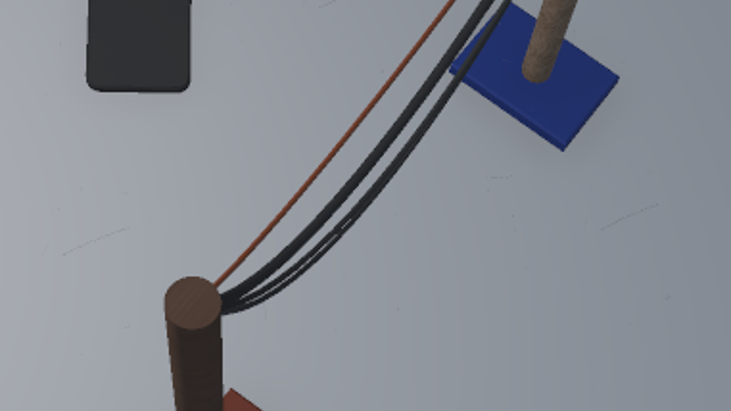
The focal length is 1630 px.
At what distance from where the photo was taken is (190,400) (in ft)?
3.044

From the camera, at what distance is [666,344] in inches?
47.62

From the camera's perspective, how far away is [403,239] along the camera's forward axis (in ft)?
4.033

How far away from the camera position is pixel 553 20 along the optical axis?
119.1cm

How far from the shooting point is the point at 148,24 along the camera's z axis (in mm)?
1278

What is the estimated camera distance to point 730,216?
1.258m

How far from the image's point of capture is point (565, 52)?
1.289m
